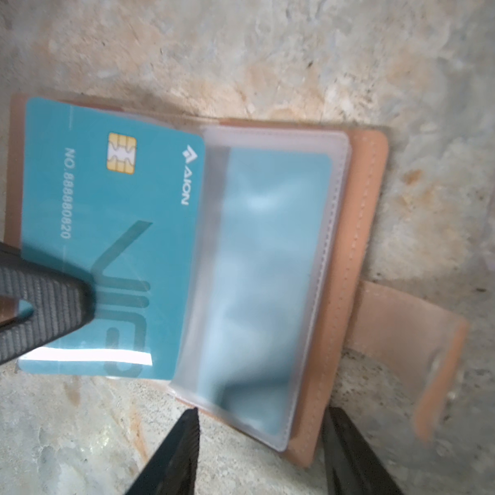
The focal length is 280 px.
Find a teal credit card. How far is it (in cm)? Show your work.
Pixel: (114, 170)
Opposite edges: (103, 375), (116, 113)
Size in the image = sqrt((116 - 103)^2 + (375 - 113)^2) = 262 px
True size: about 8.8 cm
Depth = focal length * true size / size in the image = 280 * 8.8 / 262 = 9.4 cm
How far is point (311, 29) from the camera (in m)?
0.09
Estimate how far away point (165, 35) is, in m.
0.11
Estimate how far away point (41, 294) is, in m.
0.09
